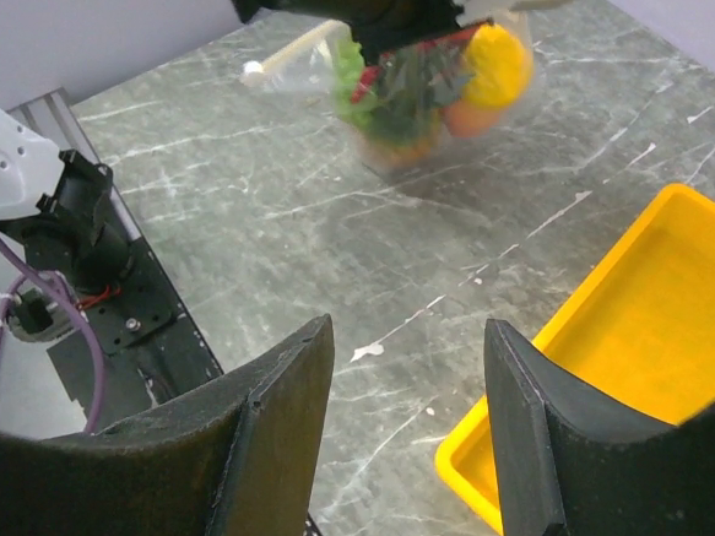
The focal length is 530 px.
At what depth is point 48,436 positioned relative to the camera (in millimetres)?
518

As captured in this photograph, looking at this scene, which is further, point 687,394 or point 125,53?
point 125,53

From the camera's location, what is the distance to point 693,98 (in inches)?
24.53

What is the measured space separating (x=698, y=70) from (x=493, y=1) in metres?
0.52

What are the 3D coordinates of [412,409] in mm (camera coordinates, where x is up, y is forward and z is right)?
(-129, 487, 51)

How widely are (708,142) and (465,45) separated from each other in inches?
14.04

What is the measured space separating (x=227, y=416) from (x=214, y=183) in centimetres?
59.2

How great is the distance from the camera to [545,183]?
588 millimetres

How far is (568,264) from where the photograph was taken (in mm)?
536

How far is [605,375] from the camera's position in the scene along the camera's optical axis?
474 millimetres

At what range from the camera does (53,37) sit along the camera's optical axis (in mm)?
696

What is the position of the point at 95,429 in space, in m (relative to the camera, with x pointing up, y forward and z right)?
(-0.146, 0.513, -0.233)

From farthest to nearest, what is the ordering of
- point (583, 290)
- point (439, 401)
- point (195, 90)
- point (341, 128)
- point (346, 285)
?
point (195, 90)
point (341, 128)
point (346, 285)
point (439, 401)
point (583, 290)

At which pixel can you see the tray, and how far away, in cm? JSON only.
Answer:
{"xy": [686, 339], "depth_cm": 47.9}

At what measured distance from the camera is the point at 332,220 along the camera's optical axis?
0.60 meters

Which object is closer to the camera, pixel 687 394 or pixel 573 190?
pixel 687 394

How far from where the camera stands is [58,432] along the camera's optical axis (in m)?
0.52

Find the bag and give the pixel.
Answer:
[391,156]

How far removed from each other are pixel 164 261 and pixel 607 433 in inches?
22.99
